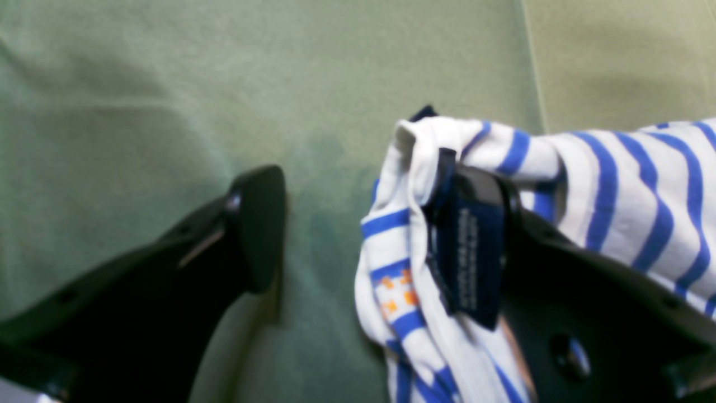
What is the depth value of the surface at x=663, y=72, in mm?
Approx. 189 mm

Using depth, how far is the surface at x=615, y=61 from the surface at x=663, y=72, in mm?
Approx. 41 mm

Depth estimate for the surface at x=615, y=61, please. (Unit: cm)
Approx. 17.9 cm

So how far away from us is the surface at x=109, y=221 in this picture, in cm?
Approx. 10.9 cm

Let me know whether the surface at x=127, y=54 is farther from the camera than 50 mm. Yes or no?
Yes

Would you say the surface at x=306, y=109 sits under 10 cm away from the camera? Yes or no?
No

